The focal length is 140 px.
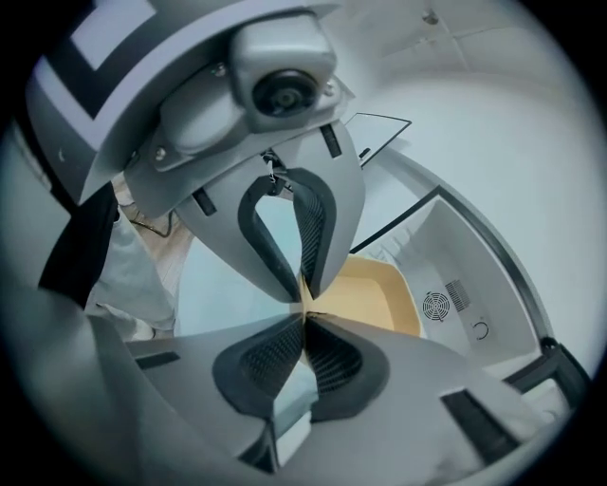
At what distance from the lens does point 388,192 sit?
109.5cm

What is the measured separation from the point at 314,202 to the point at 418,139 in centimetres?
143.5

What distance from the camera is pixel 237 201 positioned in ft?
0.259

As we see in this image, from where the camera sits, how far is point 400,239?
1.161 feet

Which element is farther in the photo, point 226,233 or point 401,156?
point 401,156

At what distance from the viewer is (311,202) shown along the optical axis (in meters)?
0.107

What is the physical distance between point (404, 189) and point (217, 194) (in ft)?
4.241

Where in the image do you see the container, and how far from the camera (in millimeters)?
[384,289], 210 millimeters

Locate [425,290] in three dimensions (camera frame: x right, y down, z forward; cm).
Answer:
(38.2, 16.0, 35.7)

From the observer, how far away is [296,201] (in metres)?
0.120

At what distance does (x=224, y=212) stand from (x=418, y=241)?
0.480 meters

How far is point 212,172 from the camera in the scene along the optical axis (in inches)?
2.52

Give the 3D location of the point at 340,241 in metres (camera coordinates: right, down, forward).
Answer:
(0.028, 0.001, 0.109)

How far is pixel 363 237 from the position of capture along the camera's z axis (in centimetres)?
112.2

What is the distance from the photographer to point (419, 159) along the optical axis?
0.796 m

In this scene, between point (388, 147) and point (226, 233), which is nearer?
point (226, 233)

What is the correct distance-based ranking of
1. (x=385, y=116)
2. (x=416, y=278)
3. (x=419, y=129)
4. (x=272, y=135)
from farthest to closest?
(x=385, y=116)
(x=419, y=129)
(x=416, y=278)
(x=272, y=135)

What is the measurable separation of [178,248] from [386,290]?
3.857ft
